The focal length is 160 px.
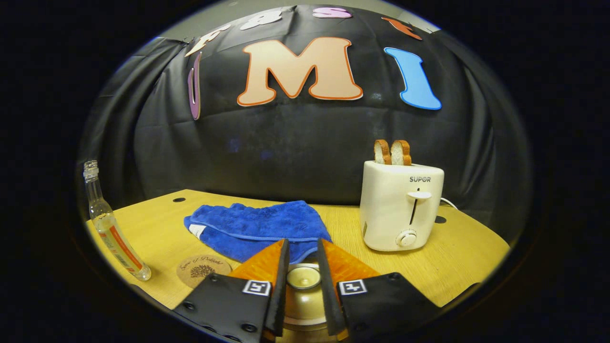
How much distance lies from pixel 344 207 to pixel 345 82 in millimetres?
444

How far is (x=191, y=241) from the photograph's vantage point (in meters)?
0.230

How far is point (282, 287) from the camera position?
65mm

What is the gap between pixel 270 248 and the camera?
114 millimetres

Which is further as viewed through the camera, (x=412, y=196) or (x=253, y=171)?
(x=253, y=171)

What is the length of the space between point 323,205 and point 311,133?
0.887 ft

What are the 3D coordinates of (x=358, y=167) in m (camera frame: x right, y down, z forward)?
(0.156, -0.026, 0.429)

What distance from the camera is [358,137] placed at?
1.316 ft

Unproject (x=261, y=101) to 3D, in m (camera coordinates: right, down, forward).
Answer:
(-0.132, -0.251, 0.393)

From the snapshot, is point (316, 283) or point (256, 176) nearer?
point (316, 283)

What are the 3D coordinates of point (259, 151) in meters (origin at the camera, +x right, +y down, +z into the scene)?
(-0.150, -0.087, 0.464)

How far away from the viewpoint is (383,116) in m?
0.368

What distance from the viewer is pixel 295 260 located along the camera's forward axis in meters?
0.196

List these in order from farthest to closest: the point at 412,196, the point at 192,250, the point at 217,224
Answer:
the point at 217,224 → the point at 192,250 → the point at 412,196

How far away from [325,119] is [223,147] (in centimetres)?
36.2

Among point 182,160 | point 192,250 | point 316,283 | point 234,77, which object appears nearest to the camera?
point 316,283

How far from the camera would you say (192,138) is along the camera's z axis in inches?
19.28

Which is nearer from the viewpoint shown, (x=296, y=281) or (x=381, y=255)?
(x=296, y=281)

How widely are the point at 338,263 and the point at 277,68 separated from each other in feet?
1.752

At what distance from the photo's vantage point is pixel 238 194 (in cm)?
54.2

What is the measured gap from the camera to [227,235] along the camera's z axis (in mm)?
250

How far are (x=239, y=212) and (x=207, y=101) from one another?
48.1 centimetres

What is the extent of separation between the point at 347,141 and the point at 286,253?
1.235 ft
